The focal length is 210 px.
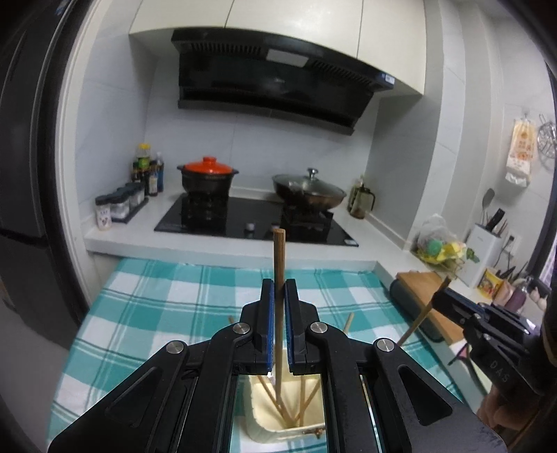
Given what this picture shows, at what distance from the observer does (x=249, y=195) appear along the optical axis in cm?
112.4

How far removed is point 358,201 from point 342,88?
62.1 cm

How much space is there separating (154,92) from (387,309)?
1.379 metres

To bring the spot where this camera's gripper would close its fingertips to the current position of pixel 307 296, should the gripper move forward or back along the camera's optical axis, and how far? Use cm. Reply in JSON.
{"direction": "forward", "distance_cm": 44.9}

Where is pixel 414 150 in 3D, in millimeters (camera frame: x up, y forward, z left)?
(367, 786, -630)

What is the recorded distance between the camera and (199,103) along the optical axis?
81.8 cm

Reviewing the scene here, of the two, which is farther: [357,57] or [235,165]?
[235,165]

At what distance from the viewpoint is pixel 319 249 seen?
73.4 cm

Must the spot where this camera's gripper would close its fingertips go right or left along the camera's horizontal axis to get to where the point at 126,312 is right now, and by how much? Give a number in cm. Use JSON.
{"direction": "left", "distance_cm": 35.1}

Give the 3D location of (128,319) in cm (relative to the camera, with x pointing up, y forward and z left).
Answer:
(-19.9, 37.1, 33.3)

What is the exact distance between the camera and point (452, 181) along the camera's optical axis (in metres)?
0.742

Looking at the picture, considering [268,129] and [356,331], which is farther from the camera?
[268,129]

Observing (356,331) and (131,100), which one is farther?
(131,100)

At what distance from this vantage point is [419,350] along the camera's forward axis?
0.413 meters

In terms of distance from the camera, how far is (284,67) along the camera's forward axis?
708 millimetres

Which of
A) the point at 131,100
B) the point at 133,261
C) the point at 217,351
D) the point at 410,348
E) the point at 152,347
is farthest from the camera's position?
the point at 131,100

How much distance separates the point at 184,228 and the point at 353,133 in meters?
1.005

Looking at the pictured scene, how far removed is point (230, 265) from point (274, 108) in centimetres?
72.7

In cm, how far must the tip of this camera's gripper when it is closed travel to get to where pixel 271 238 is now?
60.4

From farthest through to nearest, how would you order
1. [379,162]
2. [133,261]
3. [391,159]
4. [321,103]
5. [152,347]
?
[379,162] → [391,159] → [321,103] → [133,261] → [152,347]

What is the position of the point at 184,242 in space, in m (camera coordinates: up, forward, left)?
(-0.035, 0.616, 0.283)

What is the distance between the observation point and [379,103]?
3.306 feet

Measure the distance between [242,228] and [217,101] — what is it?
1.968 ft

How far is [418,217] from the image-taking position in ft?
2.603

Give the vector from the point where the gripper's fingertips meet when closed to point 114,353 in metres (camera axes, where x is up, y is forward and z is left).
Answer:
(-0.209, 0.151, 0.323)

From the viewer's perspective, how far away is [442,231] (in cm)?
71.5

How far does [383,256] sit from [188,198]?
2.579ft
